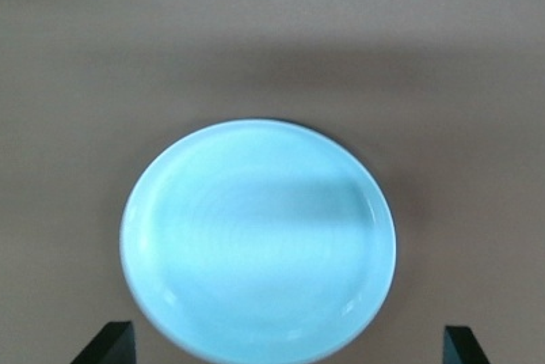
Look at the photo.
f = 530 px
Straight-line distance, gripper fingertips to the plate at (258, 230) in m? 0.199
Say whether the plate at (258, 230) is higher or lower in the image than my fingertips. higher
